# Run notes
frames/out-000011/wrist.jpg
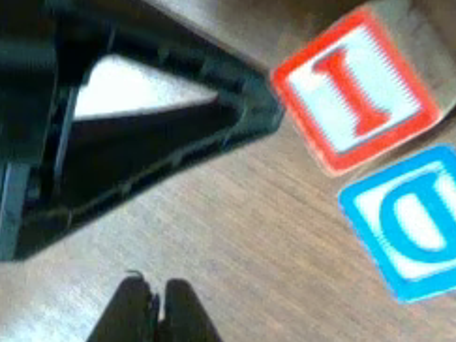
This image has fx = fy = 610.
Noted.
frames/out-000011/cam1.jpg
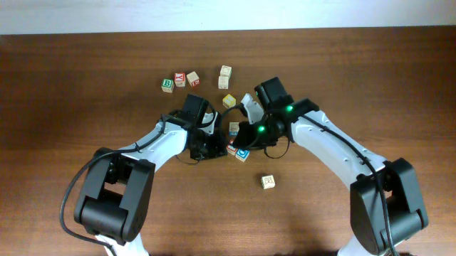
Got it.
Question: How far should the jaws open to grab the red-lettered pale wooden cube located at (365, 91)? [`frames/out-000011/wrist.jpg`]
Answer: 4.1 centimeters.

